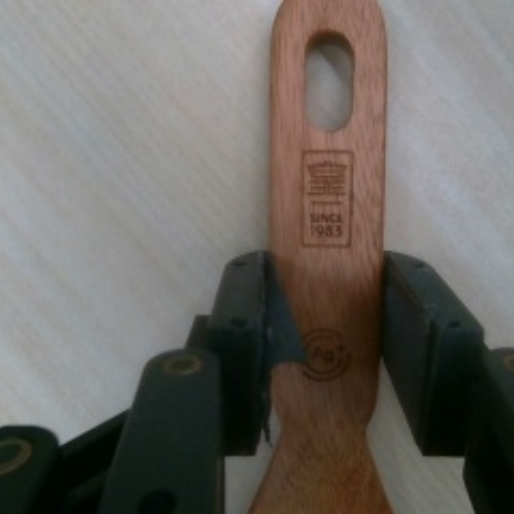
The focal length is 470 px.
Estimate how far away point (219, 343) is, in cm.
7.3
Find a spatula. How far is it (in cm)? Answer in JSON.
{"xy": [326, 129], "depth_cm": 9.3}
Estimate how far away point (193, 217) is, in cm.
11.4
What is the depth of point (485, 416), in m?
0.068
